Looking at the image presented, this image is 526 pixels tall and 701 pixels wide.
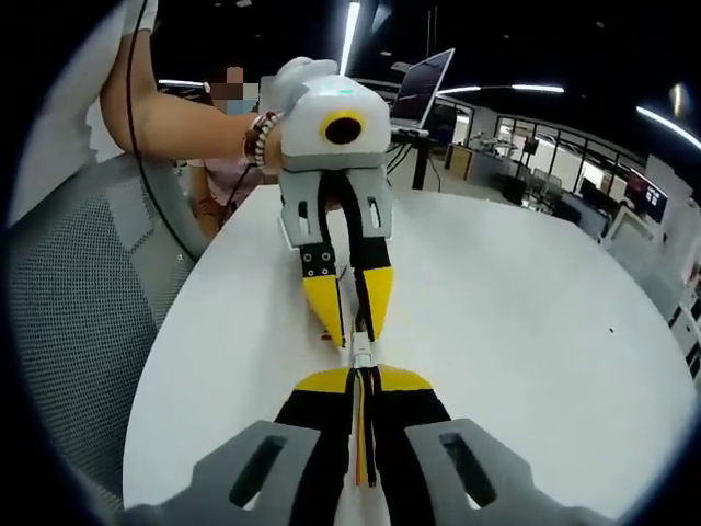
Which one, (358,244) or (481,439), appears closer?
(481,439)

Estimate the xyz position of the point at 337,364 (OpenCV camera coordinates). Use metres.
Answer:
(-0.016, 0.074, 0.163)

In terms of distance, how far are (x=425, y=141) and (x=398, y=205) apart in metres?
0.21

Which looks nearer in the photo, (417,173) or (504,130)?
(417,173)

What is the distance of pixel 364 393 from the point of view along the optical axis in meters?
0.11

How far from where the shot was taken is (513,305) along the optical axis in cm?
23.2

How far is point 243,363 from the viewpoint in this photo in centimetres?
15.1

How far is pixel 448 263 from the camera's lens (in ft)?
0.96

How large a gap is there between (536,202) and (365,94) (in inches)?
213.56

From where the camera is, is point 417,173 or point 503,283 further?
point 417,173

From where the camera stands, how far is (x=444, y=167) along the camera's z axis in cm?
482.7

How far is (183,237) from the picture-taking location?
24.4 cm

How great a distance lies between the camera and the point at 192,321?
172mm

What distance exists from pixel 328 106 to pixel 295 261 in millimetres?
184

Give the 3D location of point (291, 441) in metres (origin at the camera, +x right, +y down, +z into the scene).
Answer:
(-0.019, 0.050, 0.050)

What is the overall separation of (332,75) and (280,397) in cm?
23.2

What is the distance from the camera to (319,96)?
11.0 centimetres

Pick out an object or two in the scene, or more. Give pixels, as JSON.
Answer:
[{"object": "seated person", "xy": [225, 164]}]
